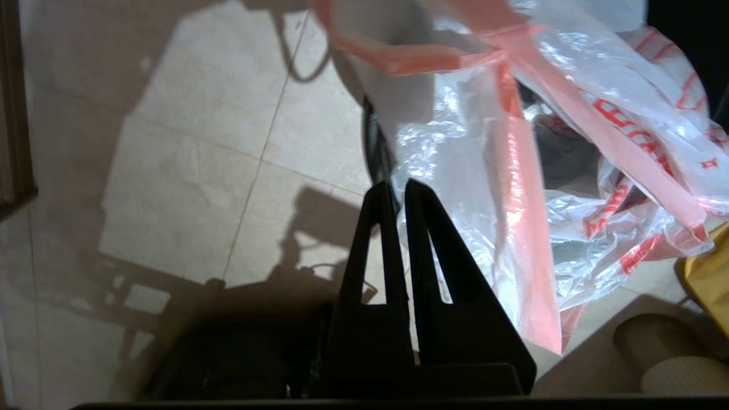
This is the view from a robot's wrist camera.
camera-to-point (308, 385) distance (centimetres): 51.0
point (242, 197)–point (308, 385) distance (centimetres): 29.6
camera-to-point (303, 205) distance (centimetres): 59.8
distance camera to point (229, 329) (centimetres): 65.7
point (46, 89) camera distance (centimetres): 49.6
closer: point (675, 288) or point (704, 152): point (704, 152)
point (242, 197) z-depth (centimetres): 58.9
distance between point (675, 288) and point (704, 152) (centimetres): 69.7
